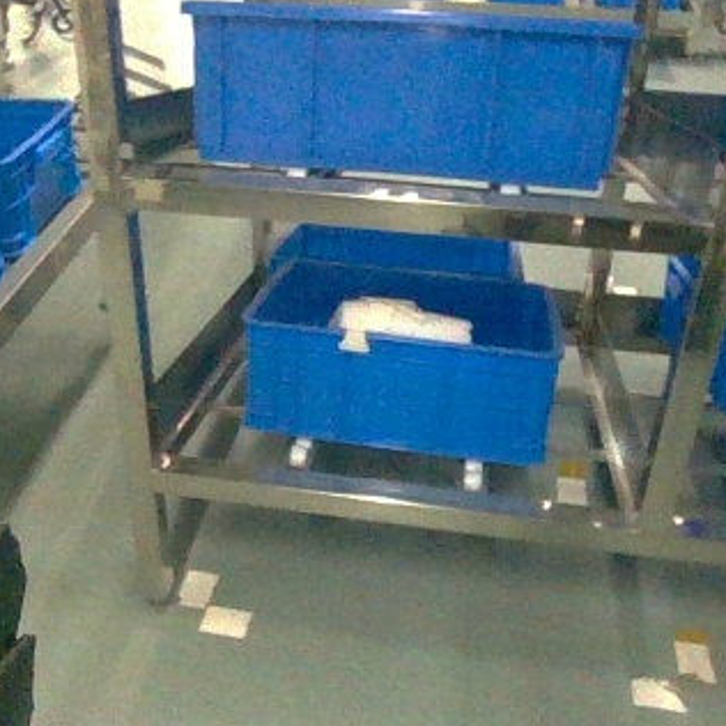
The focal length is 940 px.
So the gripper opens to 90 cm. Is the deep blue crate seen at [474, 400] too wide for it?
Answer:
No
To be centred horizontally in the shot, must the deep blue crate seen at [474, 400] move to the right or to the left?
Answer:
Left
